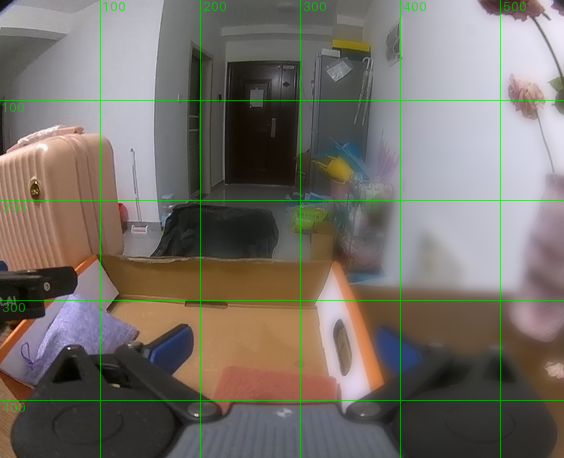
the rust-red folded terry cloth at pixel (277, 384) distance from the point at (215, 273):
168 mm.
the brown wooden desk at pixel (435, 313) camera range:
337 mm.
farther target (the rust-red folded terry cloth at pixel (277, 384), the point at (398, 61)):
The point at (398, 61).
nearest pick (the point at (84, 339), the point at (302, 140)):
The point at (84, 339).
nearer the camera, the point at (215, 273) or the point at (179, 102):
The point at (215, 273).
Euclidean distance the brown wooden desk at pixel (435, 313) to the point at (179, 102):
3108 mm.
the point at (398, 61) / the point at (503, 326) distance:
1890 mm.
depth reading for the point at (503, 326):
299 mm.
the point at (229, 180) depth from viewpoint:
4598 mm.
